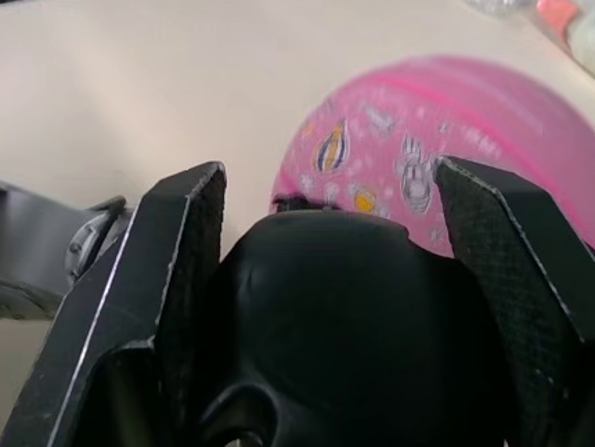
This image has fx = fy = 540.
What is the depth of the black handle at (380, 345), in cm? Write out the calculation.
Physical span ≈ 3.9 cm
Edges: (204, 345), (500, 345)
Span in the image = 500 - 204 = 296 px
Depth = focal length * physical span / span in the image = 540 * 3.9 / 296 = 7.1 cm
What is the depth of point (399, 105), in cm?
23.0
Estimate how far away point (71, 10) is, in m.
0.706
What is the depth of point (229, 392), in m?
0.063
